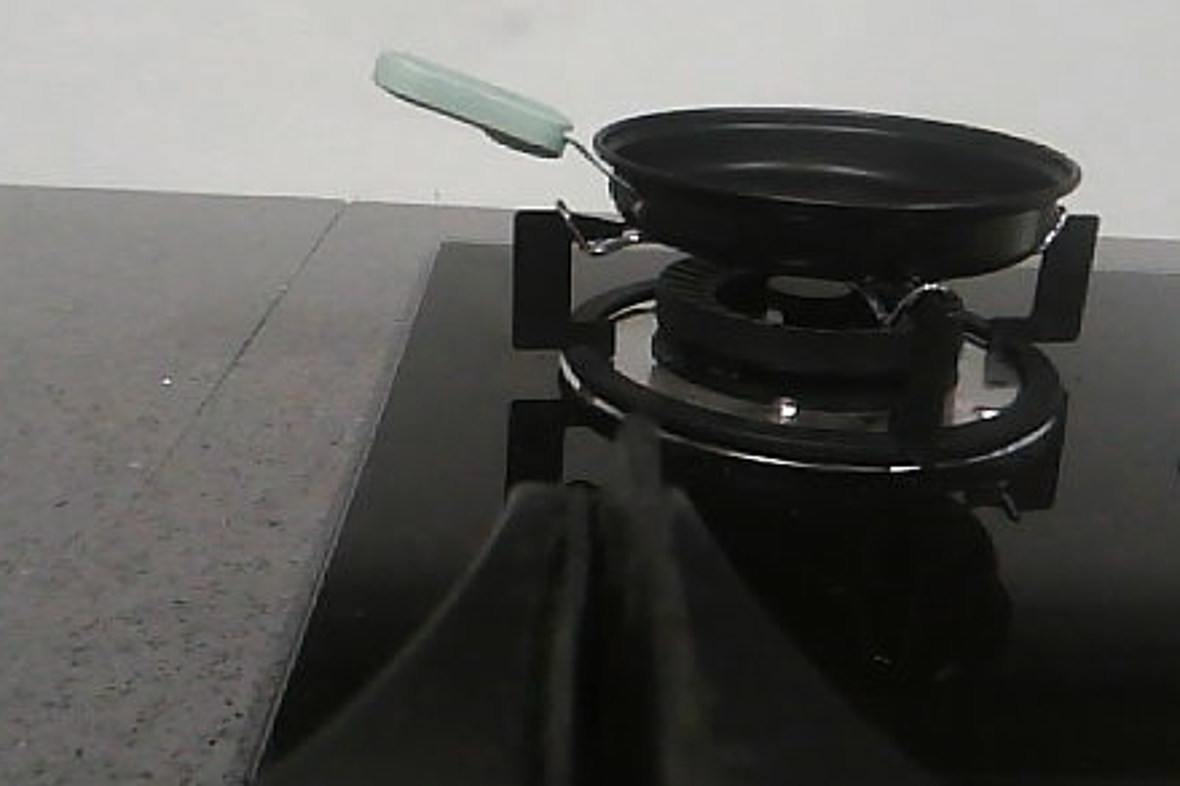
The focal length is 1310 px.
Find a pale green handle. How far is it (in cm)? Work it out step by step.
Location: (516, 122)
Opposite edges: (377, 67), (567, 141)
Size in the image = √((567 - 377)² + (141 - 67)²) = 204 px
Real size ≈ 6.4 cm
Distance = focal length · real size / size in the image = 1310 · 6.4 / 204 = 41.1 cm
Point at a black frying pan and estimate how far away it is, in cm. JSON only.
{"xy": [872, 210], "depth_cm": 38.9}
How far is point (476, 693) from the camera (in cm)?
8.1
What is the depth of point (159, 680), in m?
0.293
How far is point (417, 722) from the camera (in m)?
0.077
